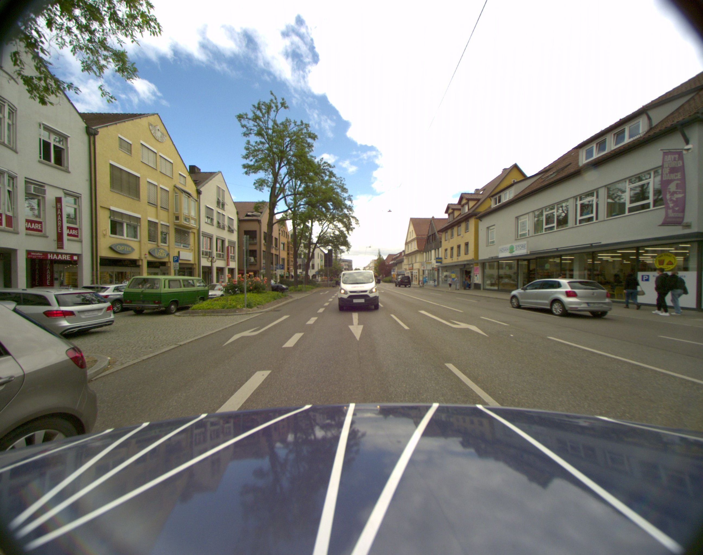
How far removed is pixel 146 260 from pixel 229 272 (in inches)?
789

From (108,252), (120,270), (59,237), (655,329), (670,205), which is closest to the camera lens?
(655,329)

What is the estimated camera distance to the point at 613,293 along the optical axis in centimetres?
776

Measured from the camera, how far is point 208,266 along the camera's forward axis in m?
30.6

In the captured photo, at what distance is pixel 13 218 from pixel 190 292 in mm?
9447

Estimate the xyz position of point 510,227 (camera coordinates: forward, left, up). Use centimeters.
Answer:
(2187, -1396, 466)

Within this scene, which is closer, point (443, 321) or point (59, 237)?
point (443, 321)

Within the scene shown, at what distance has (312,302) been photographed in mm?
17572

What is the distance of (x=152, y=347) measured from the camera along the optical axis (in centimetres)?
650

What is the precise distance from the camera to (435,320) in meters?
8.88

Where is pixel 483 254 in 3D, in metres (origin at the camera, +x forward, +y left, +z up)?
(26.34, -13.95, 2.70)

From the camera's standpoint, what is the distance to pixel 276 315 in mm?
12060

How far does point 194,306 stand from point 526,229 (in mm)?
24903

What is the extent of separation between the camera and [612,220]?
1334 centimetres

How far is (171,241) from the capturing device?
2390 cm

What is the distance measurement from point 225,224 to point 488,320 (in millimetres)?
34566

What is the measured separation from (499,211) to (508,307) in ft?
48.7

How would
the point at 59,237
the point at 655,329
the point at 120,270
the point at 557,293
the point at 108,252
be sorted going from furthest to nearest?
the point at 120,270 → the point at 108,252 → the point at 59,237 → the point at 557,293 → the point at 655,329

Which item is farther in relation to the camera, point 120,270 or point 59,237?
point 120,270

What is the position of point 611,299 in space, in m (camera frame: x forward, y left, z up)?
(7.68, -8.04, -0.61)

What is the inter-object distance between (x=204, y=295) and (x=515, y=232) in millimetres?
24349

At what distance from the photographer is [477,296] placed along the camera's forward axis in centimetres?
1954
